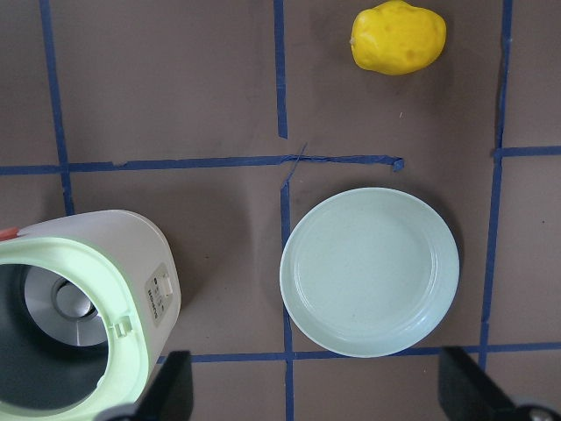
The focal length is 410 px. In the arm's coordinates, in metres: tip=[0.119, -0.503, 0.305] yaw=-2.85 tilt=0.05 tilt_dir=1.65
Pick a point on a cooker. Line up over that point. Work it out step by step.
Cooker: at (131, 263)
Going straight down, the gripper lands at: (296, 228)
Offset right in the image ≈ -0.140 m
Offset up in the image ≈ -0.008 m
Image right, in the arm's axes = (cos(yaw), sin(yaw)) = (cos(-2.85), sin(-2.85)) = (-0.958, -0.287)
Image up, in the arm's axes = (-sin(yaw), cos(yaw)) = (0.287, -0.958)
Move = offset right × image right + offset up × image up = -0.140 × (-0.958, -0.287) + (-0.008) × (0.287, -0.958) = (0.132, 0.048) m
Goal = tip + move = (0.119, -0.503) + (0.132, 0.048) = (0.251, -0.455) m
Distance to move = √(0.132² + 0.048²) = 0.140 m
Lined up already (within 0.02 m)? 0.140 ≥ 0.02, so no
